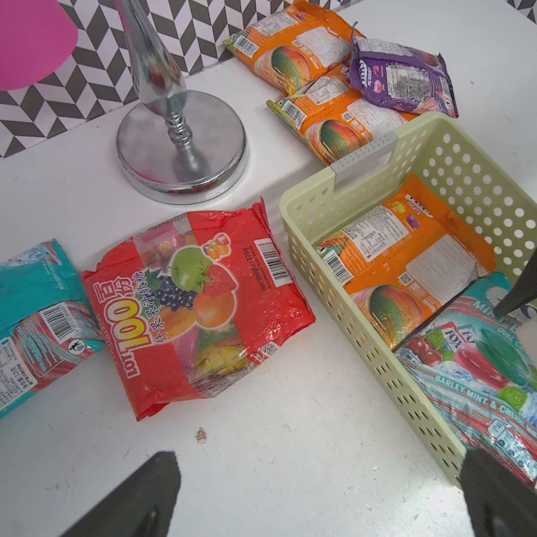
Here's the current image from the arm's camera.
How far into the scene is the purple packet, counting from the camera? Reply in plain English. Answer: In this image, the depth of the purple packet is roughly 0.399 meters.
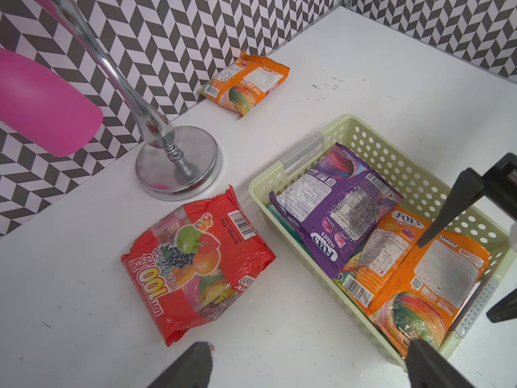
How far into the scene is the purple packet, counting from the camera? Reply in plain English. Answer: In this image, the depth of the purple packet is roughly 0.323 meters.
